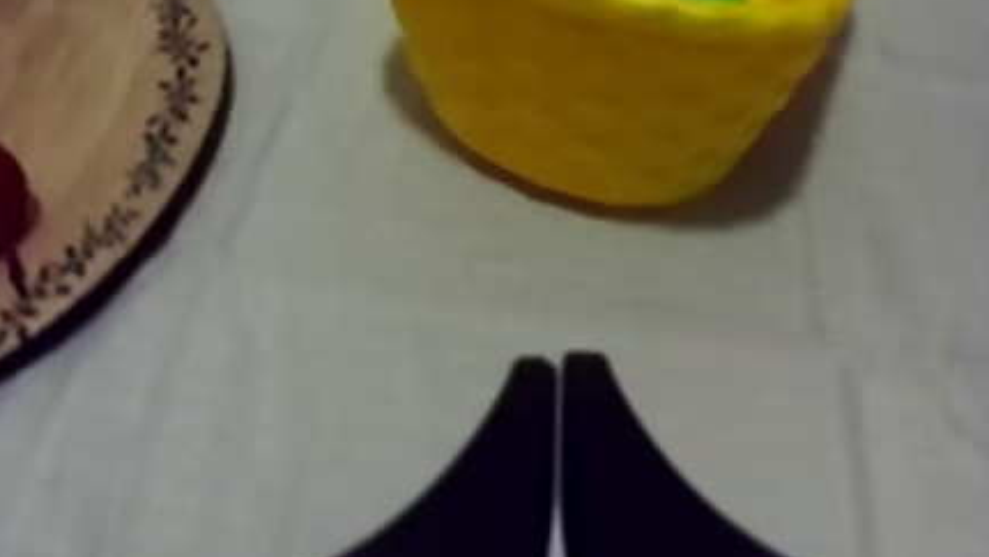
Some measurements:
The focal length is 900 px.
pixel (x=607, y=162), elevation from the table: 3.0 cm
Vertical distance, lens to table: 25.9 cm
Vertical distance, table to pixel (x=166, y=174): 1.5 cm
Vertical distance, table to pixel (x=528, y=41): 7.8 cm
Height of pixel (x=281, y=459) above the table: 0.0 cm
